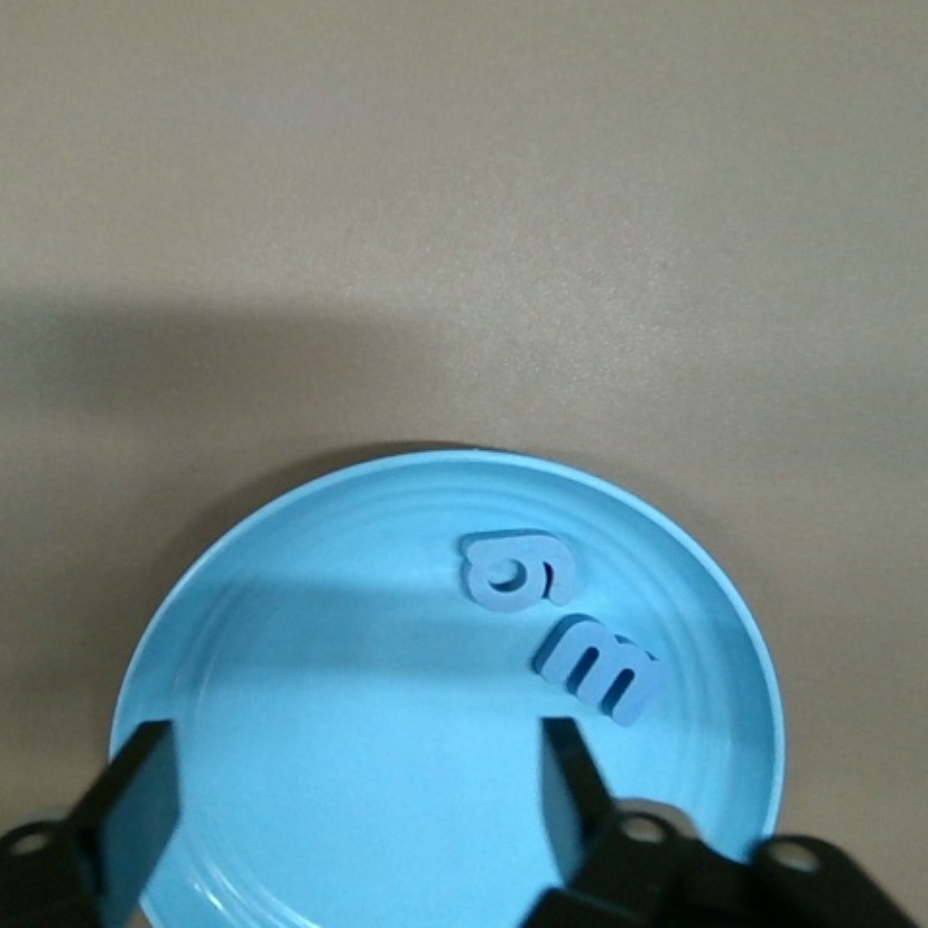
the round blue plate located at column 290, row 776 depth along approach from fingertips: 0.07 metres.
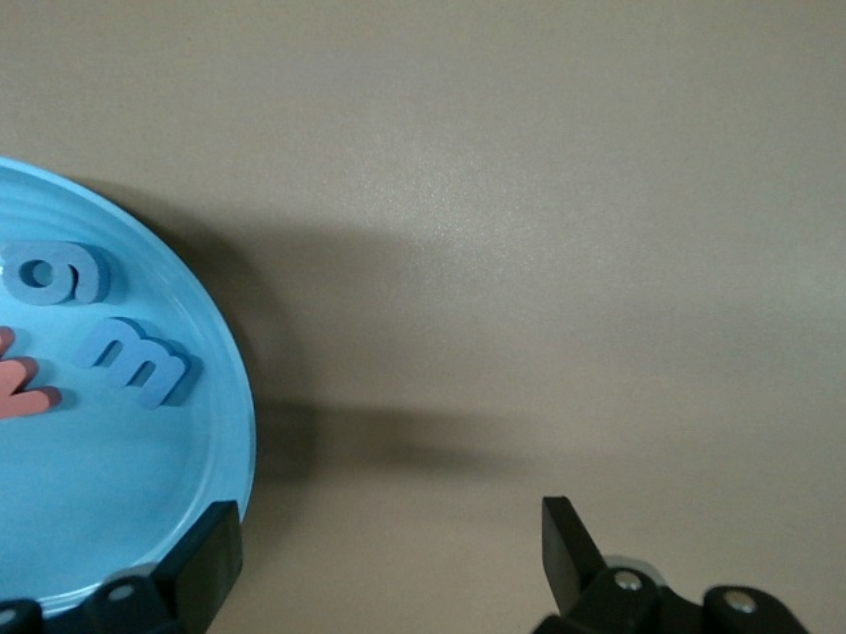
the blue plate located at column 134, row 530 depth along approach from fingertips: 0.04 metres.
